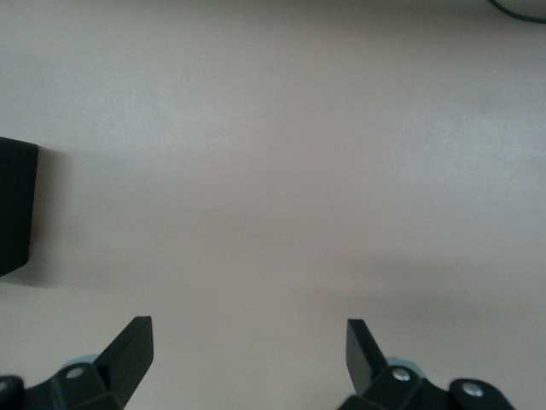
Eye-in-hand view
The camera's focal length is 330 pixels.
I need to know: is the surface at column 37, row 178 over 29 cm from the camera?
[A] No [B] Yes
B
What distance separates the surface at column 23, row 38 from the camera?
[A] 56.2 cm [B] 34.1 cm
A
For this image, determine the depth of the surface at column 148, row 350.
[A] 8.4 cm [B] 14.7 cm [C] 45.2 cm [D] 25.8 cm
B
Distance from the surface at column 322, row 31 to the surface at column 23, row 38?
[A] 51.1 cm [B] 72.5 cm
A
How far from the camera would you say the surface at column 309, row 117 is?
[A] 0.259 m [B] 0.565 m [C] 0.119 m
B
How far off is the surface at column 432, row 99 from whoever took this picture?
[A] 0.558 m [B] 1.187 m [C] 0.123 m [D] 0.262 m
A
